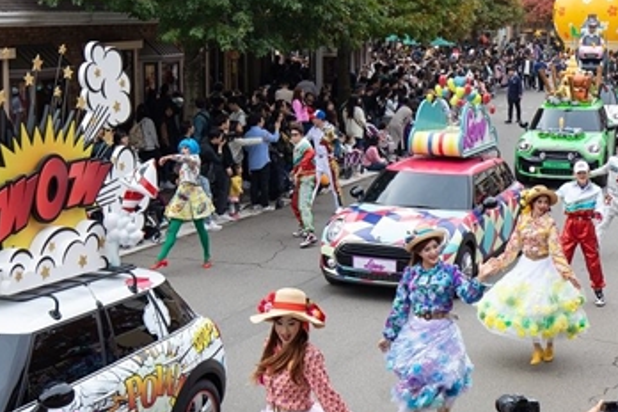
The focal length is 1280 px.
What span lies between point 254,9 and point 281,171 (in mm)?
2995

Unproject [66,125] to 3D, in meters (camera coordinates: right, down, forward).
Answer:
(-1.68, -0.56, 9.01)

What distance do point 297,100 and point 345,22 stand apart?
1.92m

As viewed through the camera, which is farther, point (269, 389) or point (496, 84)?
point (496, 84)

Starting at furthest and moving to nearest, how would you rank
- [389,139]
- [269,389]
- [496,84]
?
[496,84], [389,139], [269,389]

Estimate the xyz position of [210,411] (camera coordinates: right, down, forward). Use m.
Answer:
(-0.76, 1.58, 9.84)

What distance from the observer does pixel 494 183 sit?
56.4ft

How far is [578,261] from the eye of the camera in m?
18.0

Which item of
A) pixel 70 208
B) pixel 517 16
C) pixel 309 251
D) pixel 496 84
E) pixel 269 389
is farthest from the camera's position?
pixel 517 16

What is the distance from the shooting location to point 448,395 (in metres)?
9.57

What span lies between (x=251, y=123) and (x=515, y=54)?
157 feet

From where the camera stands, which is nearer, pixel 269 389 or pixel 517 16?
pixel 269 389

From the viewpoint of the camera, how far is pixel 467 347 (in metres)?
13.4

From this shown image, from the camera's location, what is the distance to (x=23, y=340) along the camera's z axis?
815 centimetres

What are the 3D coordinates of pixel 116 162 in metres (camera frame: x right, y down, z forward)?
(-1.44, -0.33, 9.70)

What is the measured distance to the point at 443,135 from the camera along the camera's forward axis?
56.2 feet

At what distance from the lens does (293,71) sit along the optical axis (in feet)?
123

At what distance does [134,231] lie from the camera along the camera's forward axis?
583 inches

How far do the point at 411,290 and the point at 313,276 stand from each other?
738 cm

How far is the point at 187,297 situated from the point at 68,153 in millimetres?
6946

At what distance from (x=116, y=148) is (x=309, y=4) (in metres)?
13.8

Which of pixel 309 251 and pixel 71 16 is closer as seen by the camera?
pixel 309 251

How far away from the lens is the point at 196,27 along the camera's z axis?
22.2m
